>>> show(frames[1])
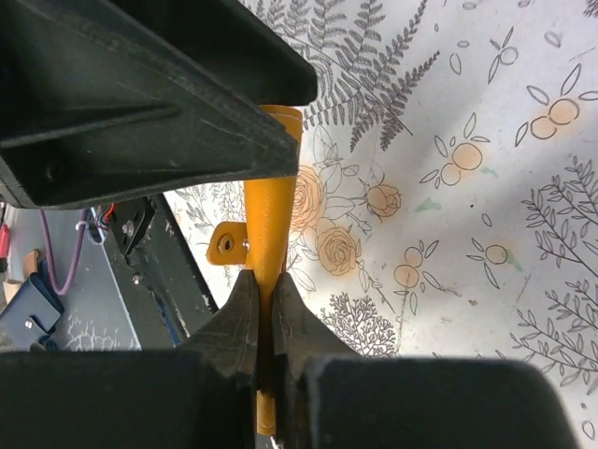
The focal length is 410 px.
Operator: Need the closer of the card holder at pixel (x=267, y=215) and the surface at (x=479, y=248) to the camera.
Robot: card holder at pixel (x=267, y=215)
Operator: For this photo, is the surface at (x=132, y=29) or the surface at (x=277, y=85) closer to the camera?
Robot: surface at (x=132, y=29)
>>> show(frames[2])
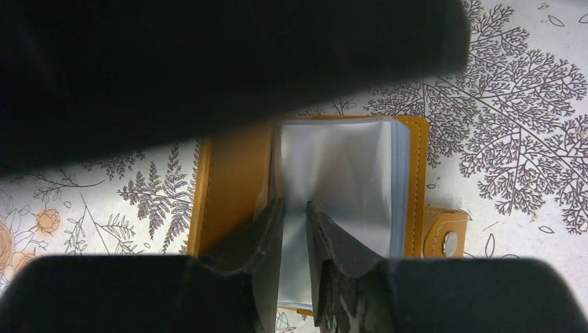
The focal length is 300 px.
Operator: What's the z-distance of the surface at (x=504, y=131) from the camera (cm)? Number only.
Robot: 13.8
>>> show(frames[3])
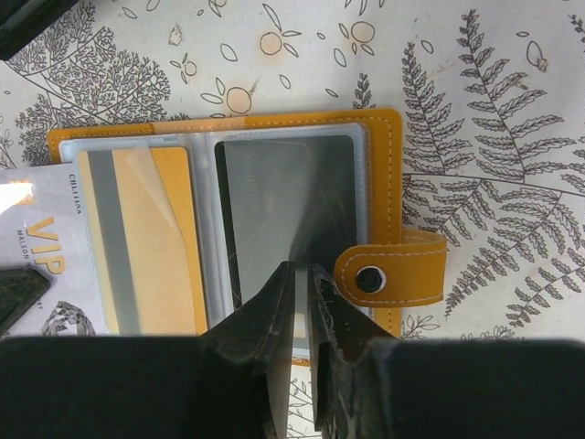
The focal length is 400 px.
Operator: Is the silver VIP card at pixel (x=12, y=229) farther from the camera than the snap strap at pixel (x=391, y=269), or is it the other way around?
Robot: silver VIP card
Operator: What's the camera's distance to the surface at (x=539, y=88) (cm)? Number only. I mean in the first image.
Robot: 16.1
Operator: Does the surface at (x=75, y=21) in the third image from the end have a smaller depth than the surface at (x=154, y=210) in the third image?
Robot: yes
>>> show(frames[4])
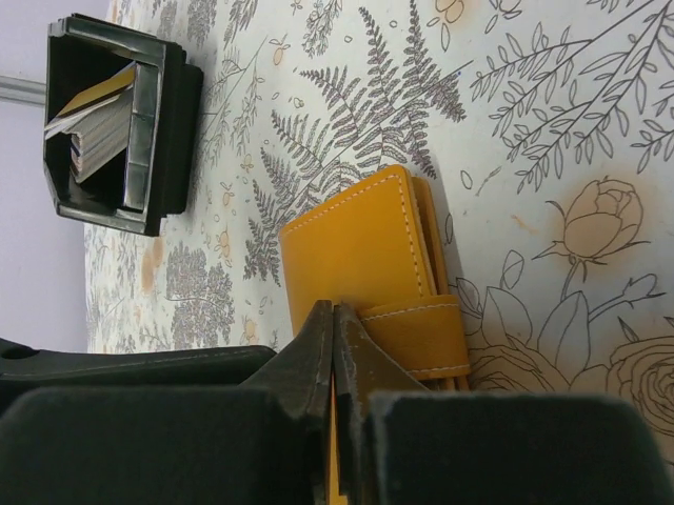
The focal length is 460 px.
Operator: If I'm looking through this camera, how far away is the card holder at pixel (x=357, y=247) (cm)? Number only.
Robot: 14.6
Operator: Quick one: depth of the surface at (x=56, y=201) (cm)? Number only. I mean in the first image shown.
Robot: 11.7
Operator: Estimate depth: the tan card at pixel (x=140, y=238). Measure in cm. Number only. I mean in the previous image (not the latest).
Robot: 17.5
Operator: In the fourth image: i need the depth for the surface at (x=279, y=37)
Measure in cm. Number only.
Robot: 22.1
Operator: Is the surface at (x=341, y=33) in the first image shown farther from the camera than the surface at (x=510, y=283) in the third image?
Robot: yes
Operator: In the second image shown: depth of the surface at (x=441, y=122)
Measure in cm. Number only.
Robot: 14.5
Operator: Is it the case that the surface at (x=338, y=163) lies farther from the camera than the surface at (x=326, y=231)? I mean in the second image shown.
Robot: yes
